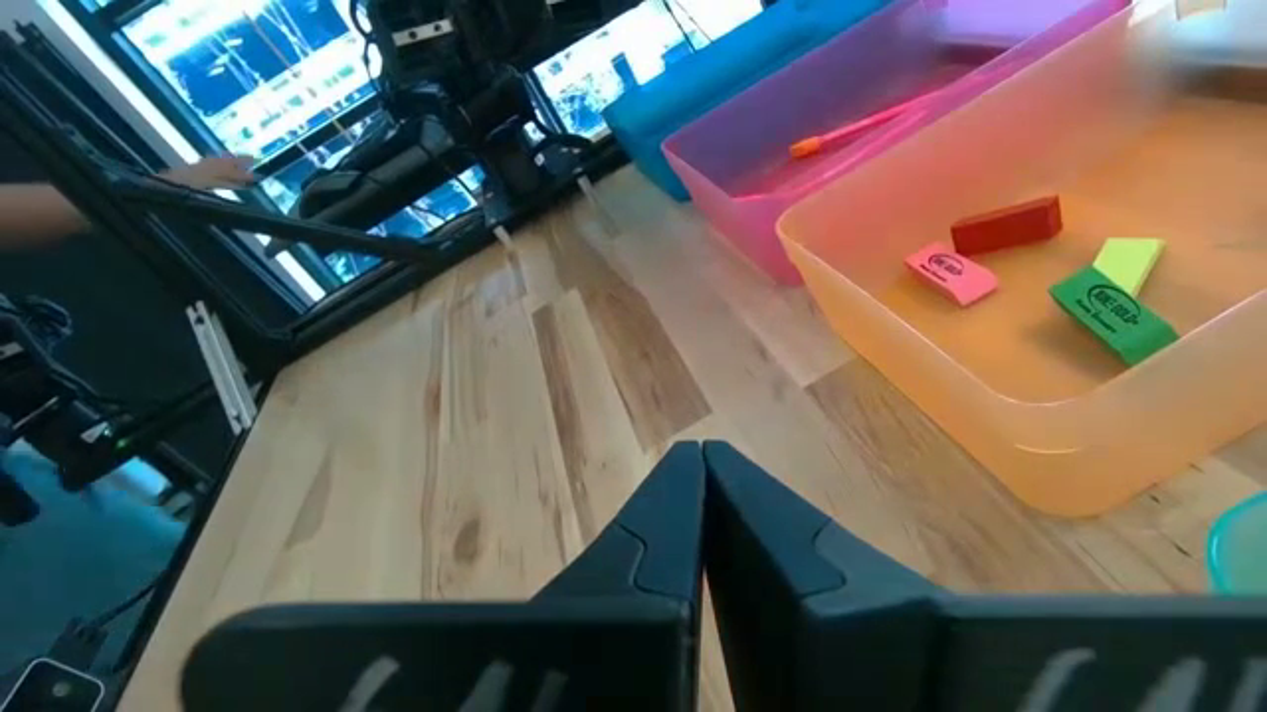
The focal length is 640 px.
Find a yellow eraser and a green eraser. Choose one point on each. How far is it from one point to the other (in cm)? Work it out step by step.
Yellow eraser: at (1129, 256), depth ≈ 28.1 cm
Green eraser: at (1097, 303), depth ≈ 26.0 cm
Difference in the image plane ≈ 3.7 cm
Depth difference = 28.1 - 26.0 = 2.1 cm
Distance = √(difference in the image plane² + depth difference²) = √(3.7² + 2.1²) = 4.3 cm
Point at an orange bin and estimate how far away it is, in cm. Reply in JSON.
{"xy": [1119, 127], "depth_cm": 35.2}
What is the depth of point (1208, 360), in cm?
18.1
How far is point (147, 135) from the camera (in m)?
2.788
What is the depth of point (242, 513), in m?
0.504
